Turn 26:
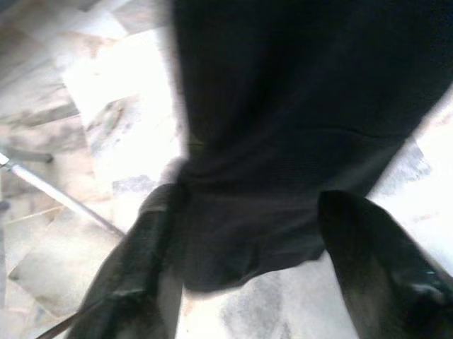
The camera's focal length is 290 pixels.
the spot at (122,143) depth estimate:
93.7 centimeters
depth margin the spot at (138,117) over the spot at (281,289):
28.3 centimeters
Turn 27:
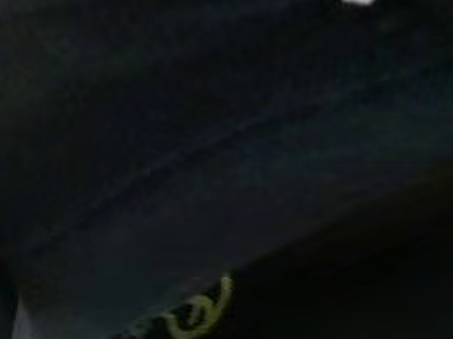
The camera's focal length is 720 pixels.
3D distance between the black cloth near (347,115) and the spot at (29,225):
3.4 centimeters
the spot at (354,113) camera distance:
6.4 centimeters
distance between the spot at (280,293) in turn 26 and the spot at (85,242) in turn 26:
55.3 centimeters
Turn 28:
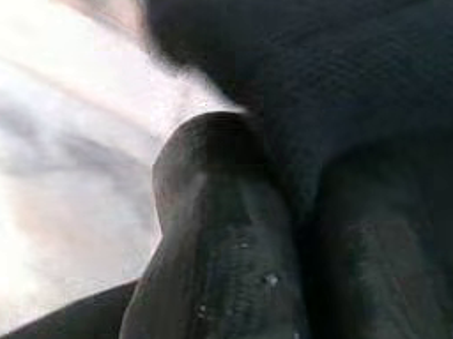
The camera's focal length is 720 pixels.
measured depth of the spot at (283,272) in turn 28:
6.2 centimeters
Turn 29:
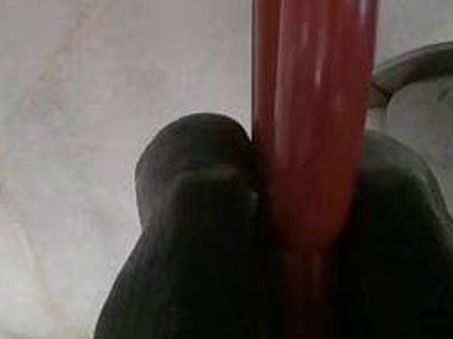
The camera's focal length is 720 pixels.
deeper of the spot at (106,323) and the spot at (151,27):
the spot at (151,27)
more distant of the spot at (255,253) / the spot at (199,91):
the spot at (199,91)
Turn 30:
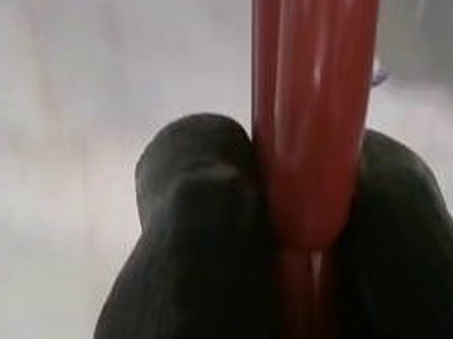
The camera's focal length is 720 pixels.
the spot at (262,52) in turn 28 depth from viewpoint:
7.4 centimeters
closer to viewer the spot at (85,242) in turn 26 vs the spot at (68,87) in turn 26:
the spot at (85,242) in turn 26
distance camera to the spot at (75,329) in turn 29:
70.8 centimeters
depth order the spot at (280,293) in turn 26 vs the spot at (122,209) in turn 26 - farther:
the spot at (122,209) in turn 26
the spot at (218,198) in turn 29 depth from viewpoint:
6.9 centimeters
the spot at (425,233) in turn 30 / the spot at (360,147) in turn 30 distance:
1.0 centimeters
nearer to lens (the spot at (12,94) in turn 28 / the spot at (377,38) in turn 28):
the spot at (377,38) in turn 28
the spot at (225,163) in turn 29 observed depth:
7.5 centimeters
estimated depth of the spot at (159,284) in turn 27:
8.0 centimeters
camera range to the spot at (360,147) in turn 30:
6.9 centimeters
